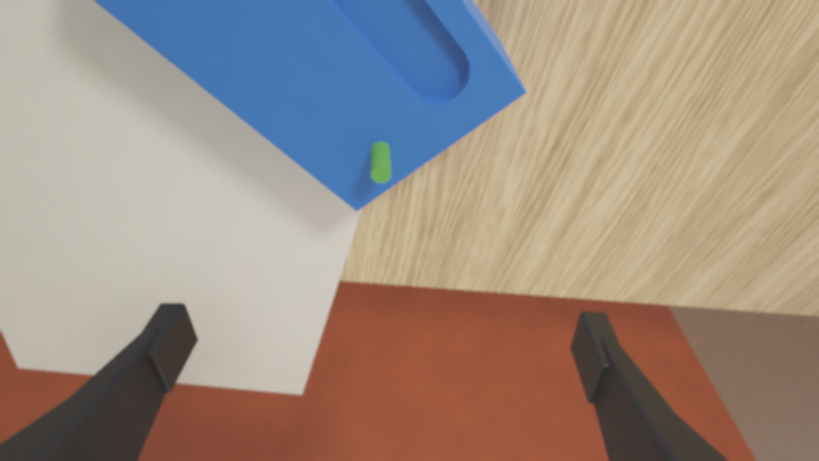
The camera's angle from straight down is 43 degrees.
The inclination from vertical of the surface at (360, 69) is 90 degrees.
